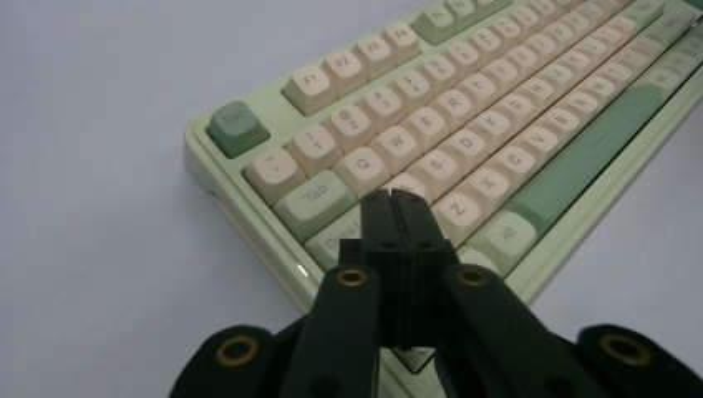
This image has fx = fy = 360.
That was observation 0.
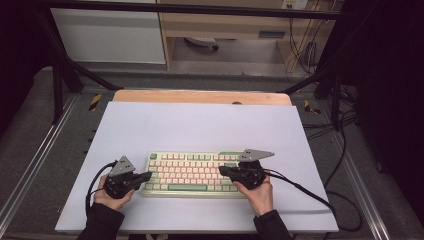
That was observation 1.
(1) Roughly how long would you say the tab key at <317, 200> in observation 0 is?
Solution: 0.026 metres
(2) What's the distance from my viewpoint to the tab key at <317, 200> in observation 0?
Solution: 0.131 metres
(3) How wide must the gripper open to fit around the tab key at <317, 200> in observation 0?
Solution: 0.017 metres
